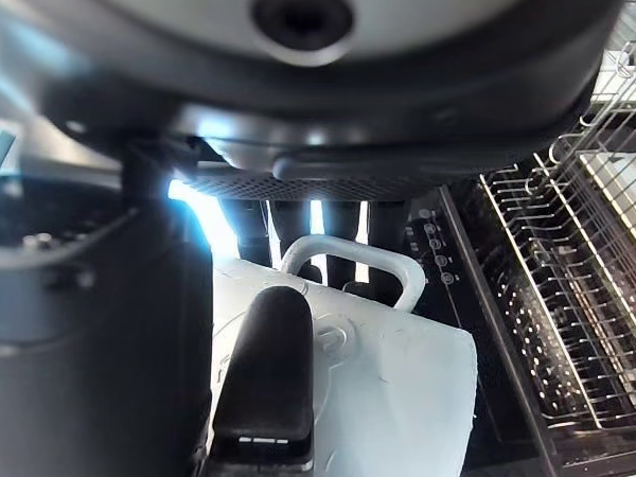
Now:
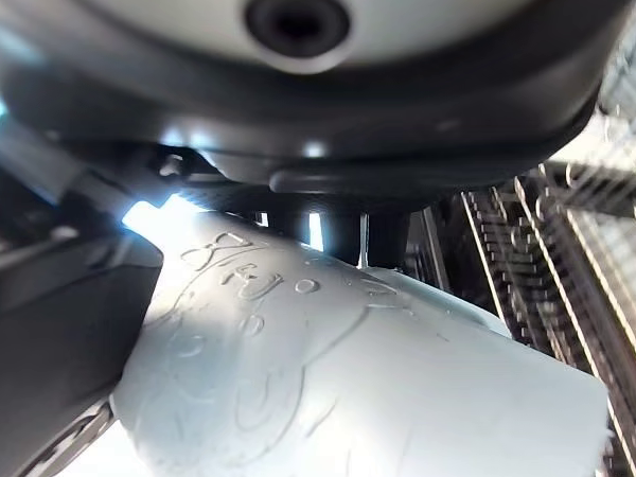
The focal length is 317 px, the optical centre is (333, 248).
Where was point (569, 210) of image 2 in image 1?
[583, 154]
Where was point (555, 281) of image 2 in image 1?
[575, 222]
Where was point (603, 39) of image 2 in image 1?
on the gripper
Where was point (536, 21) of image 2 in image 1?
on the gripper
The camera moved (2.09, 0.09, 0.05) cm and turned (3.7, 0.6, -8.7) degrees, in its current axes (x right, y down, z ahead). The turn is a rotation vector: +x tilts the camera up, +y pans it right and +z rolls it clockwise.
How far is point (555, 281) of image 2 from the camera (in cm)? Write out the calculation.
Same point in image 1: (575, 222)
Lens distortion: small
Corrected for the turn = (575, 222) rotated by (-3.7, -0.6, 8.7) degrees = (570, 279)
Shift in x = 570 − 555 = 15 px
Pixels from centre = 570 − 333 = 237 px
Depth = (focal length × move right − pixels from centre × move ahead) ÷ shift = (317 × 2.09 − 237 × 0.05) ÷ 15 = (662.53 − 11.85) ÷ 15 = 650.68 ÷ 15 = 43.4 cm
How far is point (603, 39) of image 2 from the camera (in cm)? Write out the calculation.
Same point in image 1: it moves with the camera, so can't triangulate
Depth ≈ 4.3 cm
